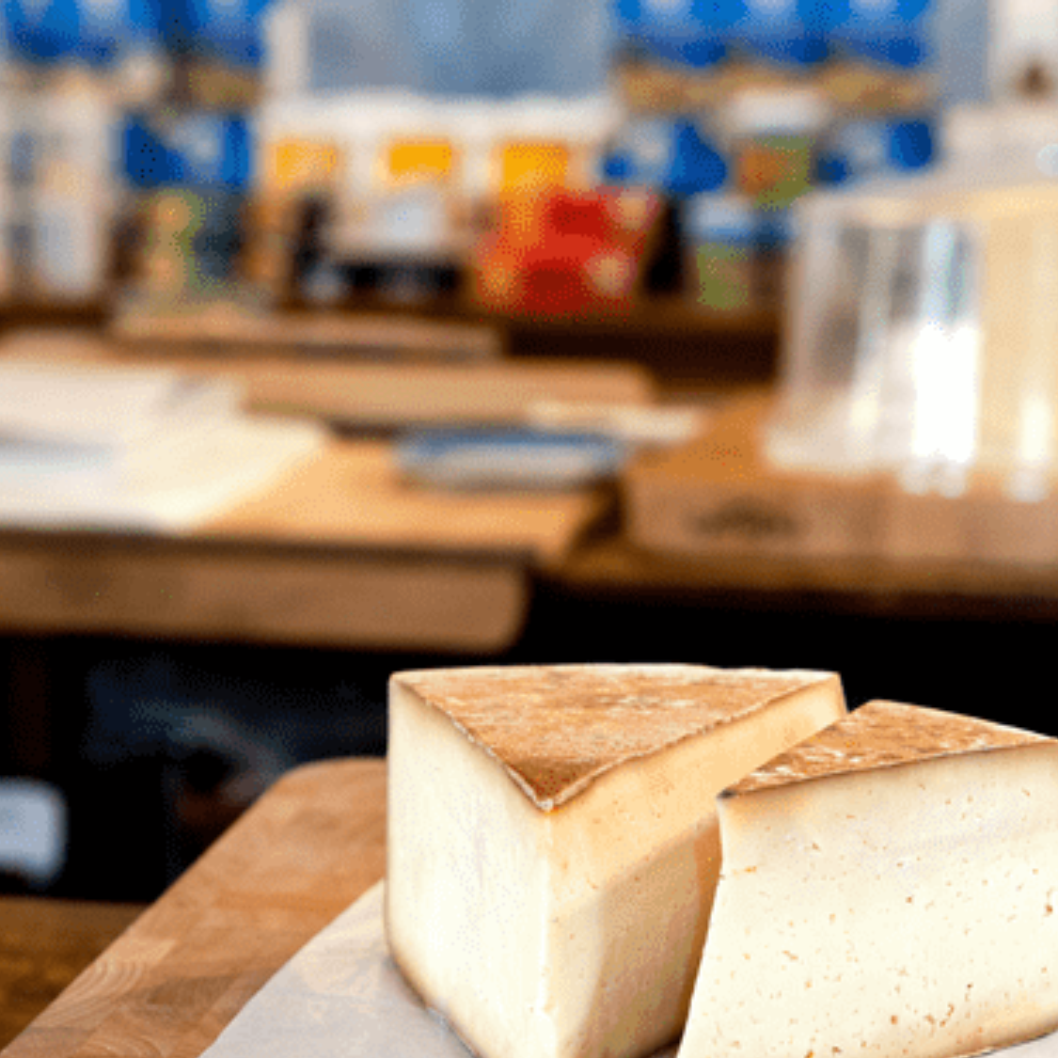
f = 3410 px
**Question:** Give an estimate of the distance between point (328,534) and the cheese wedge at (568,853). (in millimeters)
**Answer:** The direct distance between point (328,534) and the cheese wedge at (568,853) works out to 589 mm.

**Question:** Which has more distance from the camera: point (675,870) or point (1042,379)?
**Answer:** Depth comparison of point (1042,379) and point (675,870): the farther is point (1042,379).

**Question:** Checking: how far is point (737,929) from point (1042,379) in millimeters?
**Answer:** The distance from point (737,929) to point (1042,379) is 620 mm.

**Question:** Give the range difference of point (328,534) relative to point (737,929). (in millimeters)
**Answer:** The camera's distance to point (328,534) is greater than its distance to point (737,929) by 562 mm.

